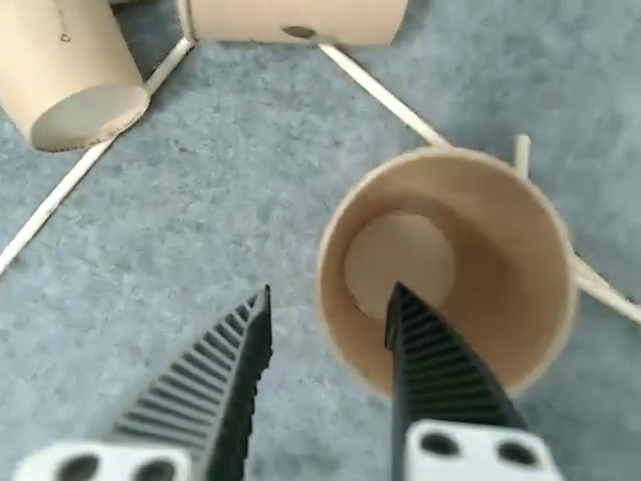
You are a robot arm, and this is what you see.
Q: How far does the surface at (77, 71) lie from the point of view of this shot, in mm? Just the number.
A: 146
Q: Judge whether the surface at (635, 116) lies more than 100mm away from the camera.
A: yes
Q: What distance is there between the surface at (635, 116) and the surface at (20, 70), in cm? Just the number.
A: 22.7
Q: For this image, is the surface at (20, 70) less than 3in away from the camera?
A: no
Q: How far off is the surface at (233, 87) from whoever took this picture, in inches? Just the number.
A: 7.5
